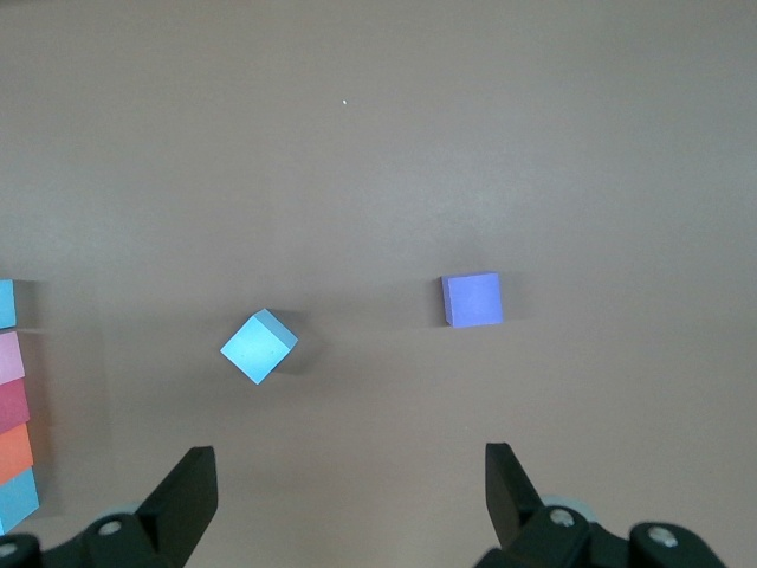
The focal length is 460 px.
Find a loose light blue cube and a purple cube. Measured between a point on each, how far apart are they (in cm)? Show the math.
Loose light blue cube: at (258, 346), depth ≈ 54.0 cm
Purple cube: at (472, 299), depth ≈ 53.4 cm
Gap across the image ≈ 25.7 cm
Depth gap = 54.0 - 53.4 = 0.6 cm
Straight-line distance = sqrt(gap across the image^2 + depth gap^2) = sqrt(25.7^2 + 0.6^2) = 25.7 cm
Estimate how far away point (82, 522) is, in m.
0.621
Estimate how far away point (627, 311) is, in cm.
60.1
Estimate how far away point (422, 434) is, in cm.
61.4
